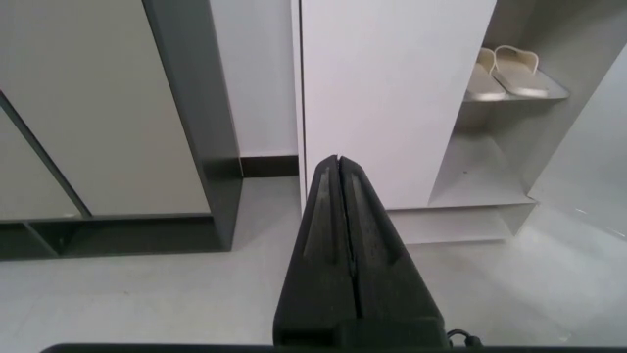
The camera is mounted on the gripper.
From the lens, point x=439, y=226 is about 77.2cm away.
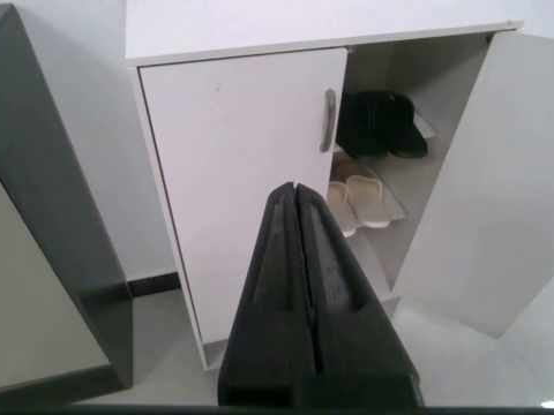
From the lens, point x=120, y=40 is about 64.5cm away.
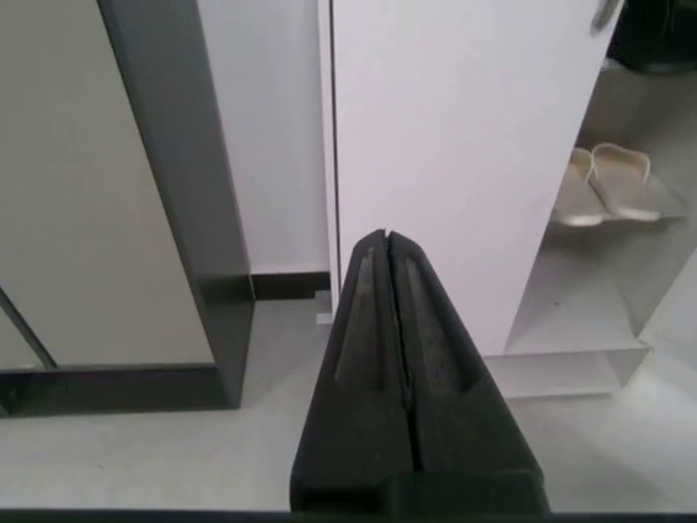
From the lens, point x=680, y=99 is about 66.8cm away.
